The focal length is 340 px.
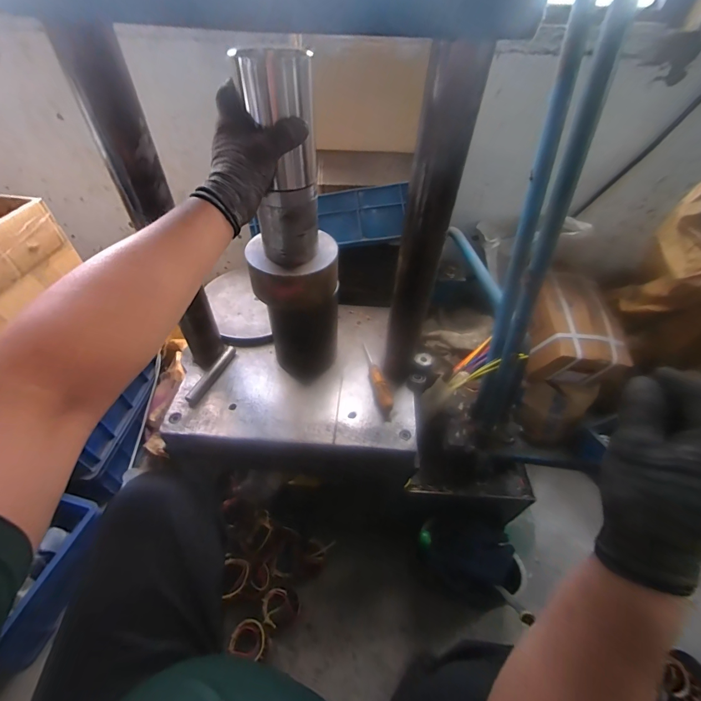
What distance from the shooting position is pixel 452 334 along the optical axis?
836mm

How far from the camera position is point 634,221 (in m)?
1.004

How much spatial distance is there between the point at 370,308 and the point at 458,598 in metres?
0.672

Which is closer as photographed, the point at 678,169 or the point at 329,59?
the point at 329,59

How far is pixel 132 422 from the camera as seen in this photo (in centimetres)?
97.2

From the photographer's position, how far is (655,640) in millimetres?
240

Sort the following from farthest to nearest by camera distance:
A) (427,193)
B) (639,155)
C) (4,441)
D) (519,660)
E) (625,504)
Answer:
(639,155)
(427,193)
(519,660)
(625,504)
(4,441)

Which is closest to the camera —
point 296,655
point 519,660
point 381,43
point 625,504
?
point 625,504

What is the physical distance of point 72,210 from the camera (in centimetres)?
108.0

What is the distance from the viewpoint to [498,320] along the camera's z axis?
0.604 meters

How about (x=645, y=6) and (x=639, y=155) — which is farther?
(x=639, y=155)

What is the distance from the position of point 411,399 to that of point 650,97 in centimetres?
93.6

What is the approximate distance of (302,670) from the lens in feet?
2.403

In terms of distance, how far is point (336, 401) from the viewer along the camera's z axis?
2.165ft

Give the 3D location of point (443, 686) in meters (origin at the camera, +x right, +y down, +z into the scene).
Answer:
(0.116, 0.418, 0.428)

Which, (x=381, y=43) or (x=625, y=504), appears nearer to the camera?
(x=625, y=504)

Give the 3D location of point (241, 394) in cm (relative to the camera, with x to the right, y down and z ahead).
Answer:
(-21.0, 8.5, 66.3)

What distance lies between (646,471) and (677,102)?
3.470 ft

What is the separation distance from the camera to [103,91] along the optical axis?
14.26 inches

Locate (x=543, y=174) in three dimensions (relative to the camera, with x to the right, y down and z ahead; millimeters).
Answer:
(269, -245, 479)

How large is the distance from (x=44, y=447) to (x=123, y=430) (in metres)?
0.836

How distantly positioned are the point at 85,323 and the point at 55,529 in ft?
2.674

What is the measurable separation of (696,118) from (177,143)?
4.261 feet
